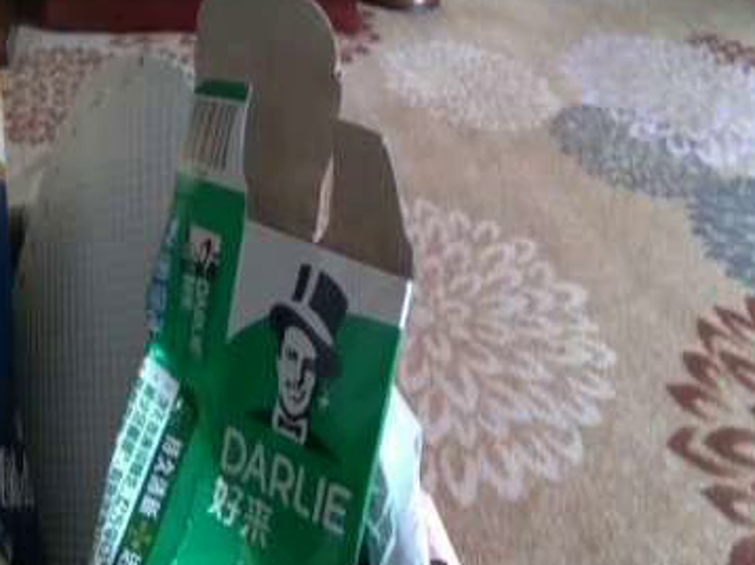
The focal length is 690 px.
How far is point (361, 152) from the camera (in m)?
0.159
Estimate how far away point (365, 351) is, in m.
0.152
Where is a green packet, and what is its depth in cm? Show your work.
Location: (235, 496)
Edge pixels: (126, 409), (374, 459)
Size in the image = sqrt((374 - 126)^2 + (459 - 409)^2) = 253 px
Physical size: about 5.9 cm
Depth = focal length * physical size / size in the image = 690 * 5.9 / 253 = 16.1 cm
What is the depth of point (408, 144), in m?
1.092
